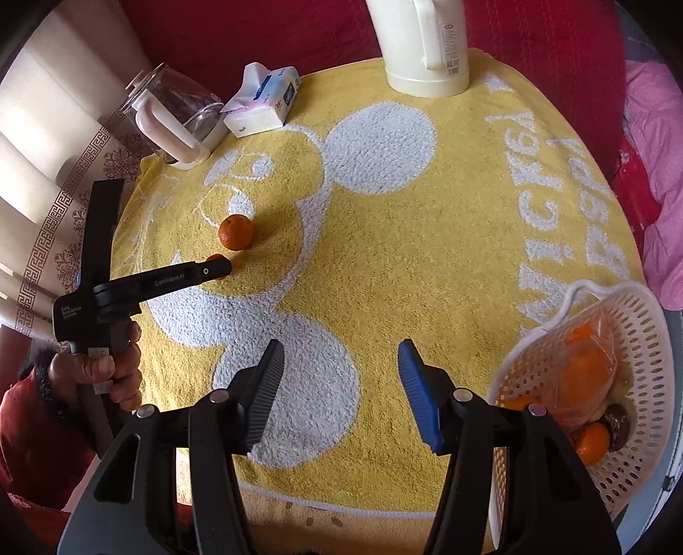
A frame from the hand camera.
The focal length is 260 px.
Please determine whether point (x=214, y=225) is closer to the camera than the mandarin at (x=236, y=232). (Y/N) N
Please determine whether the red fruit at (x=216, y=257) is closer to the camera than point (x=468, y=360). (Y/N) N
Please determine whether point (x=281, y=101) is closer to the camera than point (x=396, y=159). (Y/N) N
Please determine whether point (x=288, y=270) is closer to the camera than point (x=163, y=213). (Y/N) Y
The mandarin at (x=236, y=232) is how far from point (x=288, y=270)? (Unit: inches) A rough figure will do. Leave out the unit. 3
At what distance from the camera does point (x=375, y=305) appear? (Unit: inches) A rough figure will do. Leave out the unit. 8
Distance of the red fruit at (x=216, y=257) relative to point (x=375, y=305)? (Unit: inches) A rough figure will do. Leave out the unit. 7
